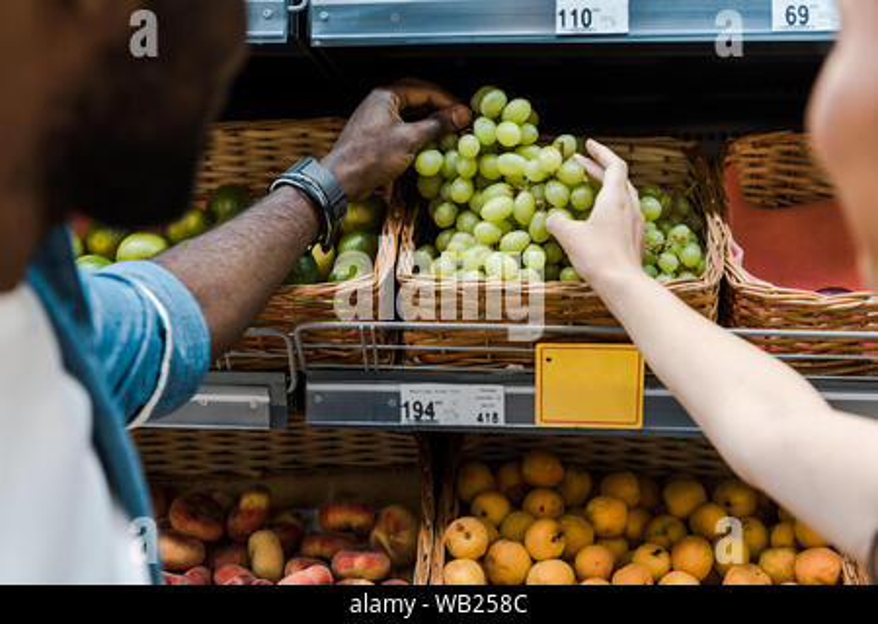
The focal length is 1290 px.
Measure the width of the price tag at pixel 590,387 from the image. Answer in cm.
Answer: 8.5cm
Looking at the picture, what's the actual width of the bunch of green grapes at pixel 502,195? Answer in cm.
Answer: 16.9cm
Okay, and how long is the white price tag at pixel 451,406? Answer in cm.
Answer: 8.5cm
